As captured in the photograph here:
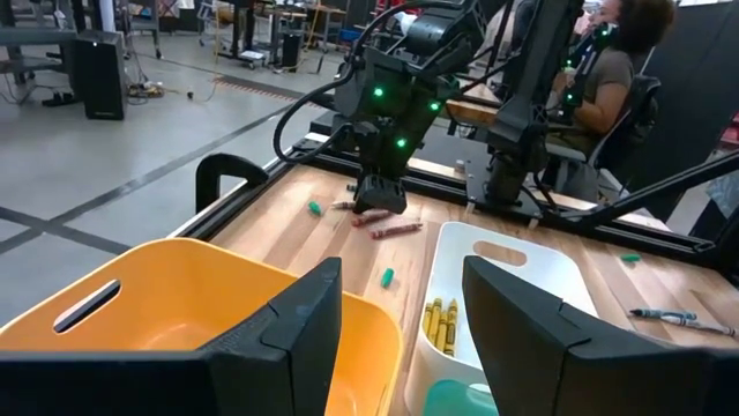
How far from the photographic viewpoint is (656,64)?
125.89 inches

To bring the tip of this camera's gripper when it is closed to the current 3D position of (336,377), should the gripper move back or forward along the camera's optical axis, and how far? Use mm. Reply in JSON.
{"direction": "forward", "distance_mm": 181}

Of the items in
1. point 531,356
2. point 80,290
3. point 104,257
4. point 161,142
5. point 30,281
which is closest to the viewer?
point 531,356

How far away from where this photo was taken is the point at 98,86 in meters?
2.877

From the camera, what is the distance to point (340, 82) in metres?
0.417

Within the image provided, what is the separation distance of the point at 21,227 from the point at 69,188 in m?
0.395

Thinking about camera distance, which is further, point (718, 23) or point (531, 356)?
point (718, 23)

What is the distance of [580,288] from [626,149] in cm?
189.6

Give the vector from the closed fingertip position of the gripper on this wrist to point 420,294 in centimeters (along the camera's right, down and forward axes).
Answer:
(4.4, 7.3, 30.5)

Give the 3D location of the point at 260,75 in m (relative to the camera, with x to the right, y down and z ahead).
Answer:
(-1.527, -1.853, 5.104)

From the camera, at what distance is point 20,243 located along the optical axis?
1554 millimetres

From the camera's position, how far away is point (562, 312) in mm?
71

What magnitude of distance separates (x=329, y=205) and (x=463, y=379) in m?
0.360

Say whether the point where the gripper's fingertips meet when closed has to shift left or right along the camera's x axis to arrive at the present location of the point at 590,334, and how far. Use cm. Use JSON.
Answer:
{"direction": "right", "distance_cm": 2.7}

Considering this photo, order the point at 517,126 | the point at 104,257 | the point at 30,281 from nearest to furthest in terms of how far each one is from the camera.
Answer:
the point at 517,126
the point at 30,281
the point at 104,257

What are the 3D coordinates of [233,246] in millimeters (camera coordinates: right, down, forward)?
(-156, 40, 423)

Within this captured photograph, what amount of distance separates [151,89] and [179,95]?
273 mm

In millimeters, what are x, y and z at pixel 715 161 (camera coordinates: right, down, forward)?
(516, -75, 555)

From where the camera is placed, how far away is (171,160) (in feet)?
8.293

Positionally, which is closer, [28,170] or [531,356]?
[531,356]

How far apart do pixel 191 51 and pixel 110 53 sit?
2.875m

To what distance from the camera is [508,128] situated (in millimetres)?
570

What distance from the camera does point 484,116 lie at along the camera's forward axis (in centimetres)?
147.9

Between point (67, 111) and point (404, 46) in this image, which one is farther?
point (67, 111)

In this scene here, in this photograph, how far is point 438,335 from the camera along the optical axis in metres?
0.349

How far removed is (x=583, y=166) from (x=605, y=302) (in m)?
1.486

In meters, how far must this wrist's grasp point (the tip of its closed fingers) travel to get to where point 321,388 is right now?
0.041
